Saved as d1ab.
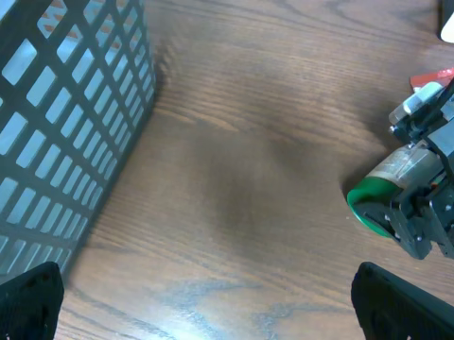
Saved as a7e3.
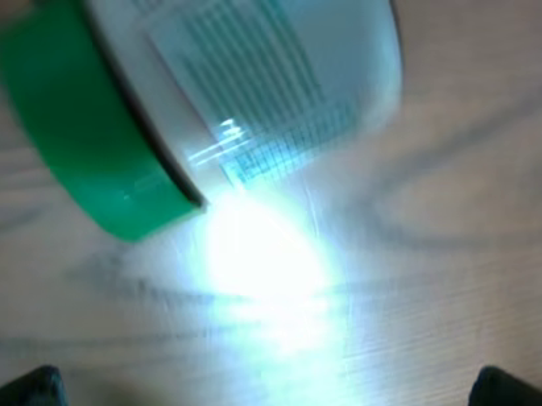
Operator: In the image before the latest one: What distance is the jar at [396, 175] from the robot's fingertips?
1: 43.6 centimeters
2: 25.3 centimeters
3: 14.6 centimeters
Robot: 2
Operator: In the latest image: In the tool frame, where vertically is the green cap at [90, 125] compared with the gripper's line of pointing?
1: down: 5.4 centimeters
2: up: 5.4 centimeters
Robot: 2
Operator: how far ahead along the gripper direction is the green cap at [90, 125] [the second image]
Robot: 1.8 centimeters.
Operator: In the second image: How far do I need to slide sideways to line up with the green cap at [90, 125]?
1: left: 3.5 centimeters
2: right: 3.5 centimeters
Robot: 1
